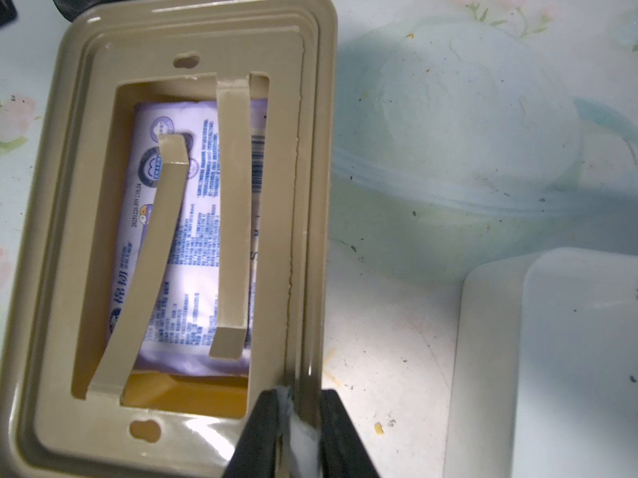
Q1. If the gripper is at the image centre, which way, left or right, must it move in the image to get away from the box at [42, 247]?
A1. Right

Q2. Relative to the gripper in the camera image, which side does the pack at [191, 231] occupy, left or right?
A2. Left

